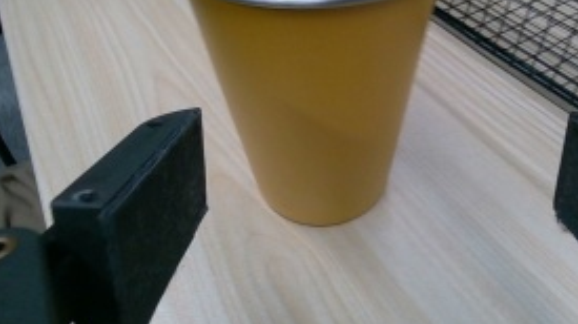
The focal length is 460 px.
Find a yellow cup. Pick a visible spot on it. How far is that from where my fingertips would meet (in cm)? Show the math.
Where the fingertips would meet: pixel (371, 133), depth ≈ 11.2 cm
Yellow cup: pixel (316, 45), depth ≈ 11.5 cm
Forward = object depth − fingertip depth = 11.5 − 11.2 = 0.3 cm
Right of the fingertips ≈ -1.4 cm
Down from the fingertips ≈ -2.2 cm
Total distance = √(forward² + right² + down²) = √(0.3² + (-1.4)² + (-2.2)²) = 2.6 cm
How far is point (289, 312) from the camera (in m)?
0.164
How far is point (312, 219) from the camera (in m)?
0.185
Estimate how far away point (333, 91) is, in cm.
12.9
